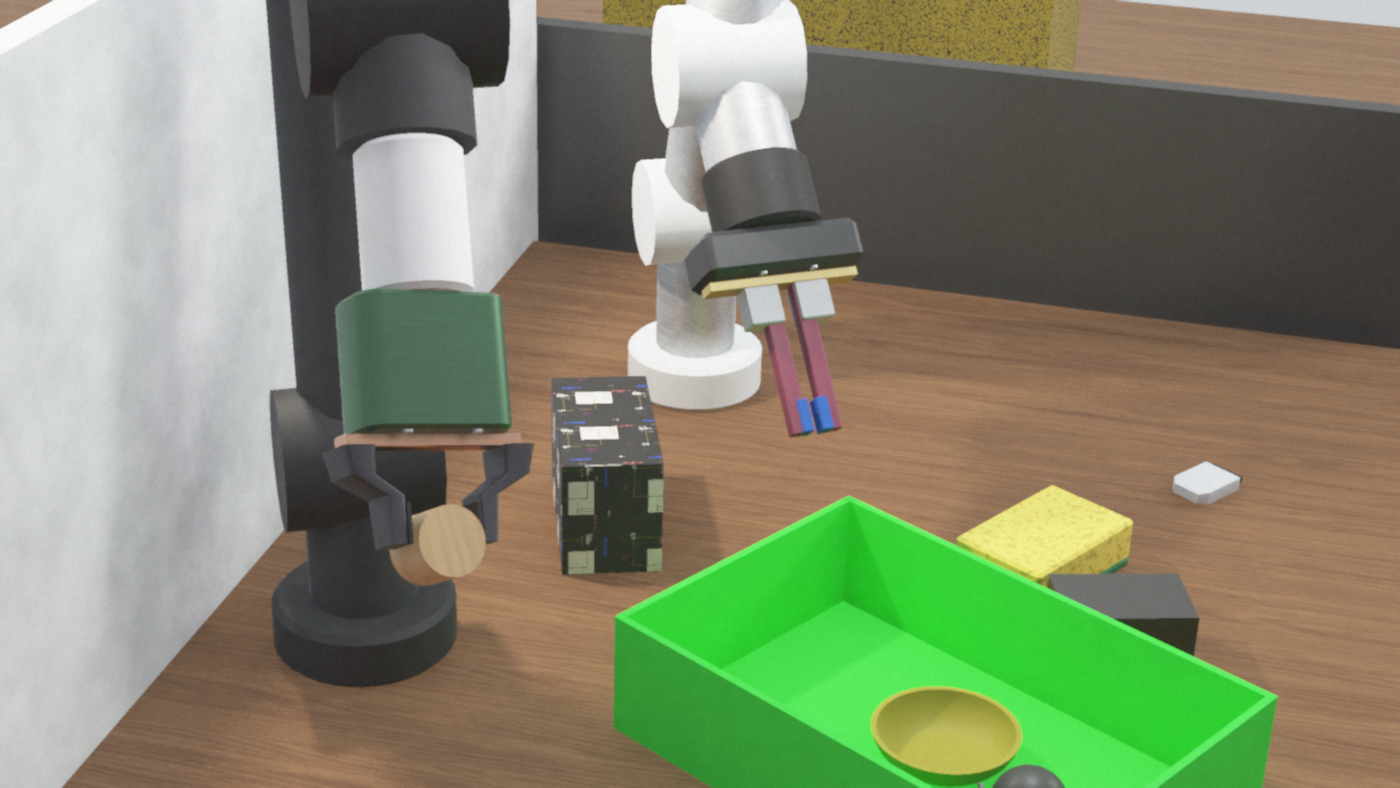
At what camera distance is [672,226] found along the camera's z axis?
61.17 inches

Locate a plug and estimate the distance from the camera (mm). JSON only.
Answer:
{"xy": [1206, 483], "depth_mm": 1515}

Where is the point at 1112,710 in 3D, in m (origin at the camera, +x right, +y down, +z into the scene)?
(0.234, 0.180, 1.250)

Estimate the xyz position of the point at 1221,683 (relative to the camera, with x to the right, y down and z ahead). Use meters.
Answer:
(0.282, 0.156, 1.188)

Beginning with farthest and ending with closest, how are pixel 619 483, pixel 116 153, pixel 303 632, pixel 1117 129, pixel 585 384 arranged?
pixel 1117 129
pixel 585 384
pixel 619 483
pixel 303 632
pixel 116 153

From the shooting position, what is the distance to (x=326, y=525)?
1.258 m

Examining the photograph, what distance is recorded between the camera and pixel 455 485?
1.507 metres

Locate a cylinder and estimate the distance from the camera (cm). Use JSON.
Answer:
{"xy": [441, 546], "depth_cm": 96.2}

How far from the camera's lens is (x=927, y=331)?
1752 mm

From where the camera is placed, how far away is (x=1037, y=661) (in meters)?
1.279

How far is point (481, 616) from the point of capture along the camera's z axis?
4.459ft

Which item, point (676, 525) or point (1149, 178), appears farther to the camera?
point (1149, 178)

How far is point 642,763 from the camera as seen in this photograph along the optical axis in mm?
1228

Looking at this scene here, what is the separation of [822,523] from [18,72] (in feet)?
1.777

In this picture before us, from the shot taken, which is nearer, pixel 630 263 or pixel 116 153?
pixel 116 153

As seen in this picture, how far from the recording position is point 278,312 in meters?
1.391

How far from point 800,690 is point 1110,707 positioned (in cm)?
17.9

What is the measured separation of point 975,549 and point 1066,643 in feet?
0.457

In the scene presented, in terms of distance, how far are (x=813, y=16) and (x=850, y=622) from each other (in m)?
1.912
